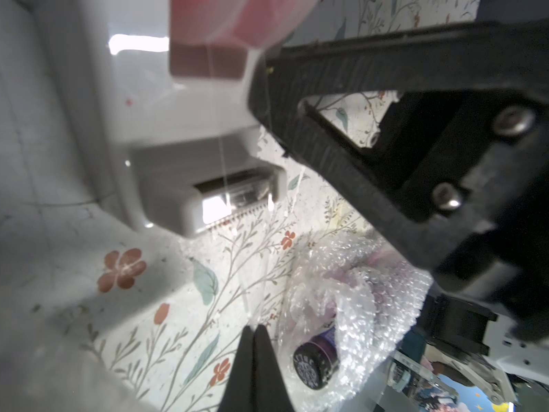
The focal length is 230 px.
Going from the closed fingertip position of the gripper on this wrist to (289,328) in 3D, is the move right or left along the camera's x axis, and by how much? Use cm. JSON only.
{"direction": "right", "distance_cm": 2.0}

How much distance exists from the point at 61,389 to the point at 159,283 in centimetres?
4.4

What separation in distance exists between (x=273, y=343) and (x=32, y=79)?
0.631 feet

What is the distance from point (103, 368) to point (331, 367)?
14.2 cm

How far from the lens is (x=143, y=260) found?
8.7 cm

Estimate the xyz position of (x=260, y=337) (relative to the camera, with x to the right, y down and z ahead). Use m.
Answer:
(-0.006, 0.045, 0.084)

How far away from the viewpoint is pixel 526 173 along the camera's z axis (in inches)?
2.13

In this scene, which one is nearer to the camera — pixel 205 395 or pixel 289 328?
pixel 205 395

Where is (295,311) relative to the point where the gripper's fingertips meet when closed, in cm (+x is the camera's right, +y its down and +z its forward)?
(2.4, 2.5, 8.4)

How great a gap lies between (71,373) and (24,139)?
0.08 metres

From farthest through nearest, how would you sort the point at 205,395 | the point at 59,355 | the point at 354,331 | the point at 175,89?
the point at 354,331, the point at 205,395, the point at 59,355, the point at 175,89

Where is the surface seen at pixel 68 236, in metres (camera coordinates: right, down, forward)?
(-0.065, 0.009, 0.067)

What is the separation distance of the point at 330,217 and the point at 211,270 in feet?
0.41

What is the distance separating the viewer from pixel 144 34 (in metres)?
0.04

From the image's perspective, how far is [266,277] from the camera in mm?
155

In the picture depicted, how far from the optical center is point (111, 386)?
0.09 m

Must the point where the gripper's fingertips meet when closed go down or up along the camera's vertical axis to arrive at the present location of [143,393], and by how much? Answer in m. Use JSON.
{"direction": "down", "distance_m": 0.031}

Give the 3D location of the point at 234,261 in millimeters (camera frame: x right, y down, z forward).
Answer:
(-23, 29, 127)

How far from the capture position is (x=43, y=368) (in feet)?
0.23

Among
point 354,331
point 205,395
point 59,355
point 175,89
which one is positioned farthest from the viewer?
point 354,331

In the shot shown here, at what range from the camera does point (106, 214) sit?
73mm

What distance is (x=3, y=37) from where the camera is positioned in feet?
0.16

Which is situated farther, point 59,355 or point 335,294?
point 335,294

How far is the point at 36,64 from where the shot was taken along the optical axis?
0.174 feet

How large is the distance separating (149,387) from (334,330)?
0.389 ft

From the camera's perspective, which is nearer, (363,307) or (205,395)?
(205,395)

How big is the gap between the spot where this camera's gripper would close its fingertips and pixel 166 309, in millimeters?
41
